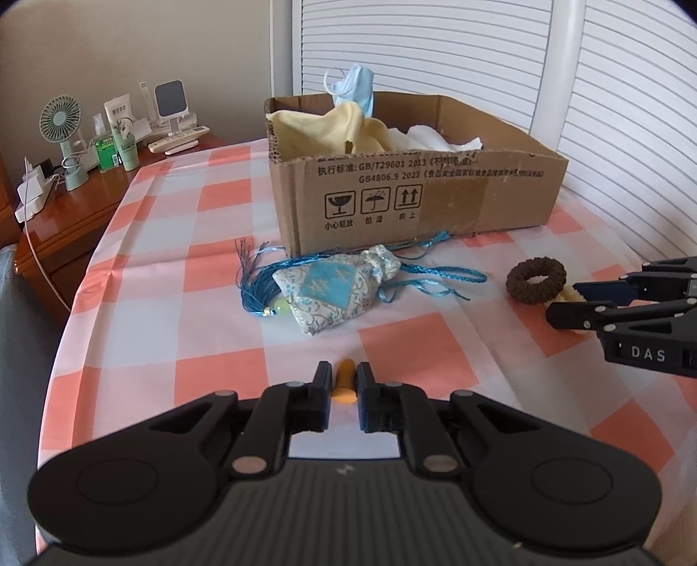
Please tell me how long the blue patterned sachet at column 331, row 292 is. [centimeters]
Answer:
Around 7.4 centimeters.
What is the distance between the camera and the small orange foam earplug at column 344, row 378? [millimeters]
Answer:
Around 137 millimeters.
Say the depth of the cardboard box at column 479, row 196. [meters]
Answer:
Around 0.229 meters.
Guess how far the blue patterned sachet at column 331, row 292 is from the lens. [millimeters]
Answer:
Around 189 millimeters.
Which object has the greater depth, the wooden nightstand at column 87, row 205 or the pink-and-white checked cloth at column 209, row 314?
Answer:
The wooden nightstand.
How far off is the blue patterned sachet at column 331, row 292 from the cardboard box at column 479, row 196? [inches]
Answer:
Around 5.5 inches.
